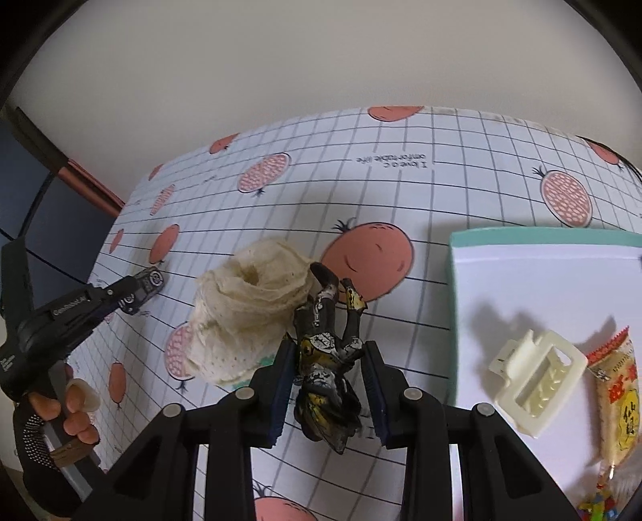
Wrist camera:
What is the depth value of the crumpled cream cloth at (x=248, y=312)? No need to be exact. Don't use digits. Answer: one hundred twenty-five millimetres
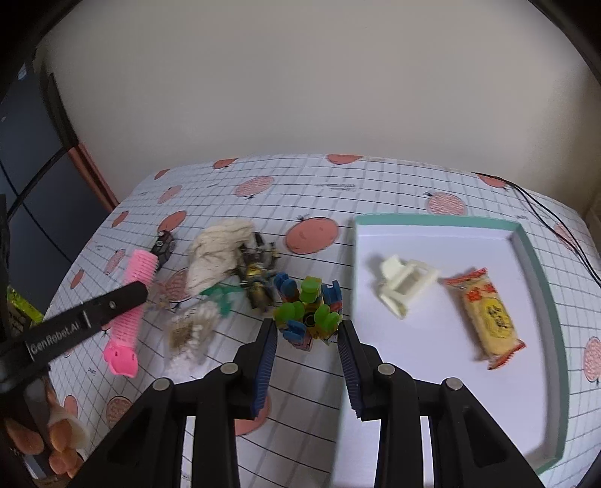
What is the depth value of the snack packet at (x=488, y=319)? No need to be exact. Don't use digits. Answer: one hundred fifty millimetres
